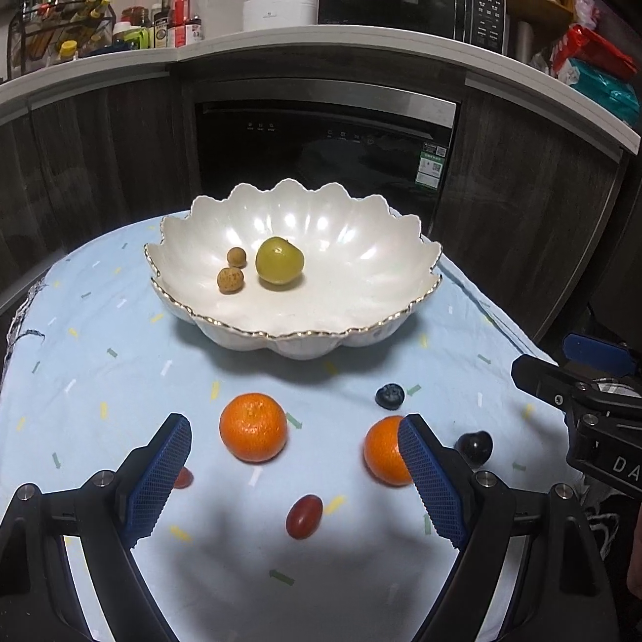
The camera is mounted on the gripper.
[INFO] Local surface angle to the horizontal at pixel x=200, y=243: 51°
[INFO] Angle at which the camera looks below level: 44°
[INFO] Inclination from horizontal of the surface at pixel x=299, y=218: 45°
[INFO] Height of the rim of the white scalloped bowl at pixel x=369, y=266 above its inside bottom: 6.1 cm
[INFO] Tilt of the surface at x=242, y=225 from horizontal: 46°
